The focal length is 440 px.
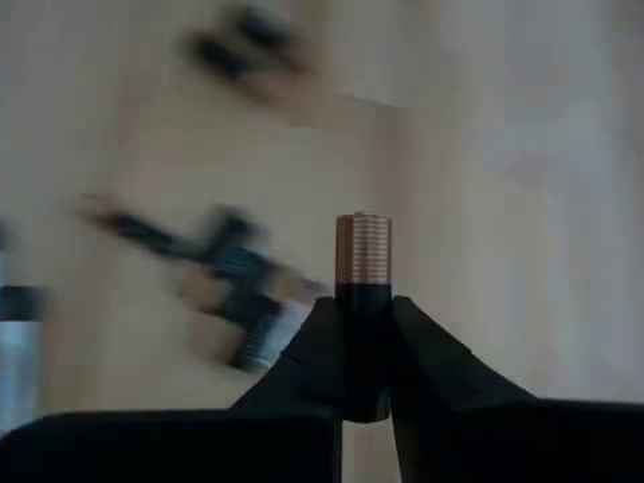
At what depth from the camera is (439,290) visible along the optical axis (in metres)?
0.226

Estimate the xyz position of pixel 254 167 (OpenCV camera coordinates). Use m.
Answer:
(-0.032, -0.035, 0.208)

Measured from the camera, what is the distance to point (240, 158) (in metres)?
0.206

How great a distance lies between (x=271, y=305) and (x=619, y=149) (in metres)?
0.271

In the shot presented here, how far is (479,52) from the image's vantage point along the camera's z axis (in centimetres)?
27.9

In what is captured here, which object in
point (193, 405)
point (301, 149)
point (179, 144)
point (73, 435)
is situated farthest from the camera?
point (301, 149)

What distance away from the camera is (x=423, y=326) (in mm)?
87

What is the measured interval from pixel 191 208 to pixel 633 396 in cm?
26.7

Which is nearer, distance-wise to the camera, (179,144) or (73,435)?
(73,435)

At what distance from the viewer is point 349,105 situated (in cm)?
23.5

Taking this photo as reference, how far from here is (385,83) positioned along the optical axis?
24.7cm

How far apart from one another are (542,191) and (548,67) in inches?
3.70

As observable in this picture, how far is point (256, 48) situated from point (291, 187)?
0.076 meters

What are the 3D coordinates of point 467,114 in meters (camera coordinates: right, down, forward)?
(0.087, -0.076, 0.262)

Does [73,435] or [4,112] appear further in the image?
[4,112]

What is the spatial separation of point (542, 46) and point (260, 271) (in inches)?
10.15

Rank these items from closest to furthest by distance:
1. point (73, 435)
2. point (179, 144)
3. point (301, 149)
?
1. point (73, 435)
2. point (179, 144)
3. point (301, 149)

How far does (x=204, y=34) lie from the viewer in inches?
8.52

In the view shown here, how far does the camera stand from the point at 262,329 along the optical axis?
7.00 inches

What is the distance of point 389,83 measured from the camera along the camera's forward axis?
248 millimetres

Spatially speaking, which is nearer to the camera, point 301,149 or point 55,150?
point 55,150

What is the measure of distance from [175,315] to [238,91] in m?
0.112

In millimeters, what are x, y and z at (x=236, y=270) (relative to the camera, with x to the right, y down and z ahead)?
(-36, 12, 184)
